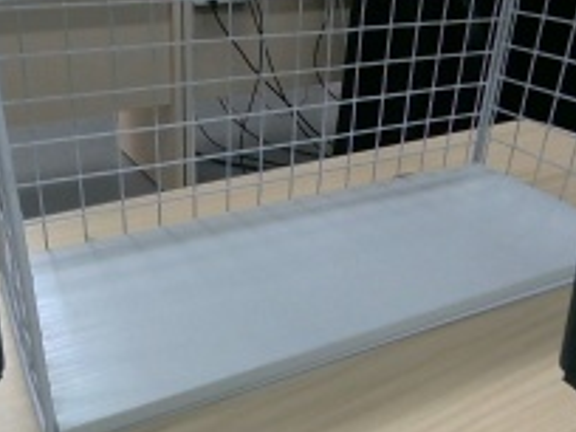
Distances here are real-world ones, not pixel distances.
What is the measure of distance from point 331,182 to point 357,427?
0.281 metres

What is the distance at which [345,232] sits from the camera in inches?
17.15

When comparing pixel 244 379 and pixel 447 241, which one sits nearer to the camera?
pixel 244 379

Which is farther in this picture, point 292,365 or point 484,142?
point 484,142

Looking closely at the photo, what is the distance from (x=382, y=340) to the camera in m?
0.338

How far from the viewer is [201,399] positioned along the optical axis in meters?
0.286

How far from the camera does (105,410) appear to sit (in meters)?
0.265

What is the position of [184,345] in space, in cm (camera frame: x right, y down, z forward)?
(-5.4, 6.7, 31.3)

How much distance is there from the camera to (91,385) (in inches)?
11.03

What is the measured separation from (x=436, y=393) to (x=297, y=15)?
1528mm

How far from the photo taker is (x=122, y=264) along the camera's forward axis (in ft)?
1.227

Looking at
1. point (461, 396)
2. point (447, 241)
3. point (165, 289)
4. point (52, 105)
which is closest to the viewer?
point (461, 396)

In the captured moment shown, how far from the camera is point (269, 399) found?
0.297m

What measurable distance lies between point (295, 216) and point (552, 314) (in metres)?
0.178

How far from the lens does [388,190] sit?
502mm

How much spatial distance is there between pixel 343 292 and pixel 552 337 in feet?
0.388

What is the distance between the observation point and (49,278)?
358mm

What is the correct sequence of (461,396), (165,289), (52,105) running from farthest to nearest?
(52,105), (165,289), (461,396)

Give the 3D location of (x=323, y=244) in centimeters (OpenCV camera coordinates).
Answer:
(2.3, 1.9, 42.0)

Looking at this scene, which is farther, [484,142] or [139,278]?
[484,142]

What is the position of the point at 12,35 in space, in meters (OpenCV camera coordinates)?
(-0.645, -0.423, 1.374)

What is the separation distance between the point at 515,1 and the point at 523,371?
0.295 m

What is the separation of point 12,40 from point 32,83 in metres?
0.112
